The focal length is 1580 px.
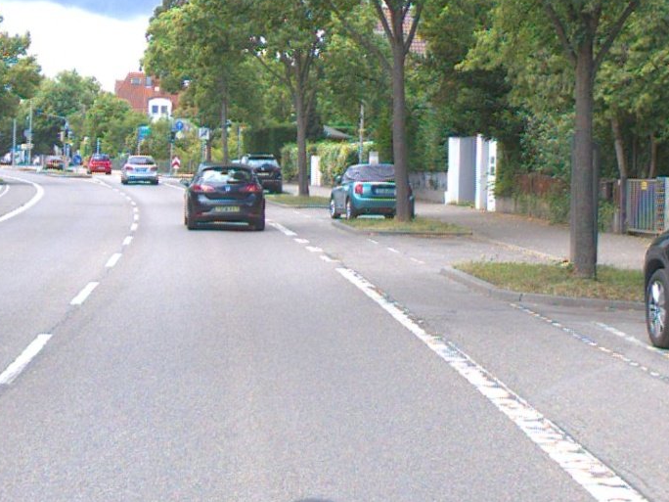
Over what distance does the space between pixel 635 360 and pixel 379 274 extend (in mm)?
9467

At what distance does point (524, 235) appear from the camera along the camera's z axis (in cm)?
3298

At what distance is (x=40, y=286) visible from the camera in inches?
745

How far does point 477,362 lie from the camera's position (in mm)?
12466

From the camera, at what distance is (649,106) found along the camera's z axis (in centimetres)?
3132

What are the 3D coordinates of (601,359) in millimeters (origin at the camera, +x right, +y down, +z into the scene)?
(2124, 819, 12766)

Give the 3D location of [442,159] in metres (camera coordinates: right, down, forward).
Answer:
(3.48, -2.85, 51.28)

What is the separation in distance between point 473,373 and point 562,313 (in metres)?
4.86

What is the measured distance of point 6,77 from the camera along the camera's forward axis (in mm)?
78511

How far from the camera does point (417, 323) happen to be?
50.6ft

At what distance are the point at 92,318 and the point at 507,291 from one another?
5.40 meters

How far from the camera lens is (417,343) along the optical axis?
13.5 m

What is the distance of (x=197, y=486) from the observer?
7543 mm

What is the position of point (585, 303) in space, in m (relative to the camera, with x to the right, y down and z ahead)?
(2.75, 0.55, 17.58)

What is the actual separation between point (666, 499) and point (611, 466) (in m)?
0.84

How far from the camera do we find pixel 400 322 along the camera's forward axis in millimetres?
15570
